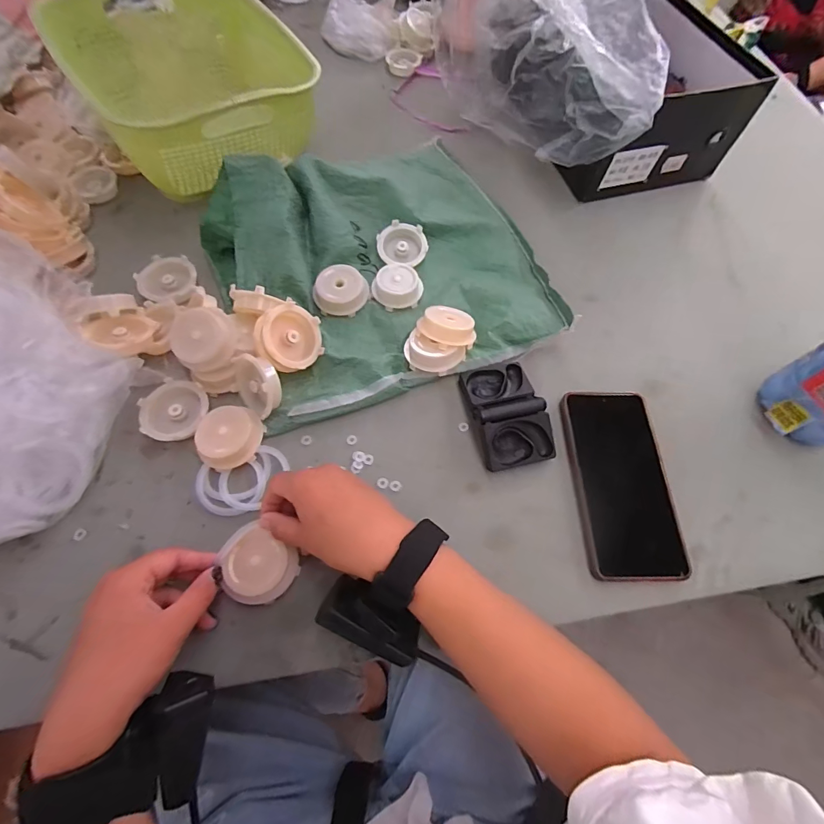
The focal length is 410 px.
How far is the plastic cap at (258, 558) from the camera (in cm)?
32.3
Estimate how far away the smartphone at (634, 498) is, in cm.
36.3
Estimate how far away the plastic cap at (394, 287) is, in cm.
44.4
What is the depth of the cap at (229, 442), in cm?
36.4
